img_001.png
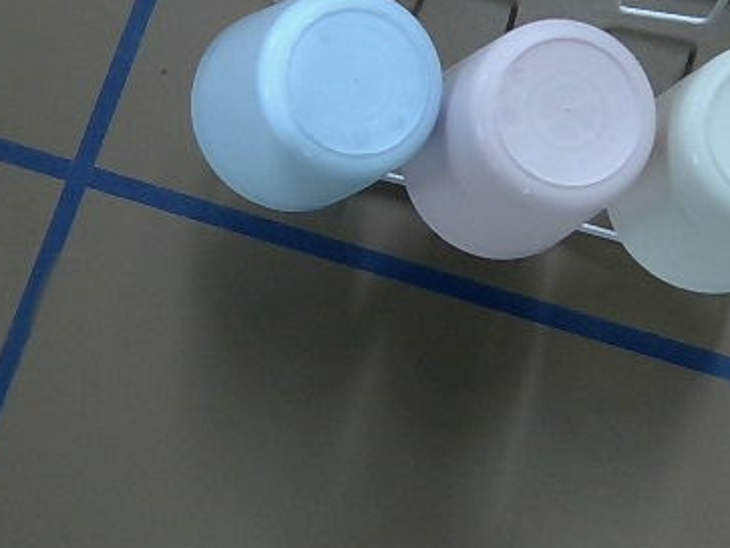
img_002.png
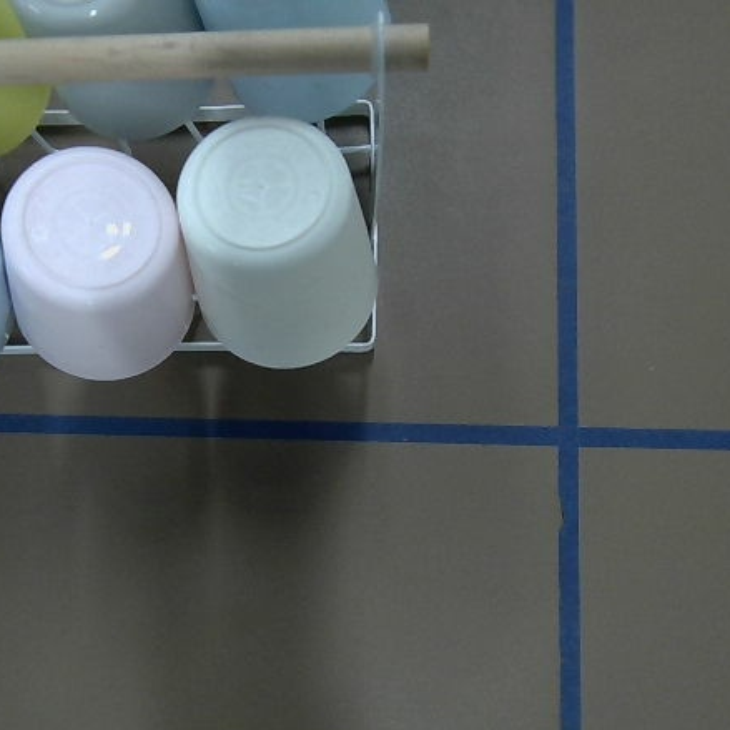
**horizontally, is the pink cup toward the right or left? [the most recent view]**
Left

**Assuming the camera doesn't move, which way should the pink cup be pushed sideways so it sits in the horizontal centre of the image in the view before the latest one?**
Left

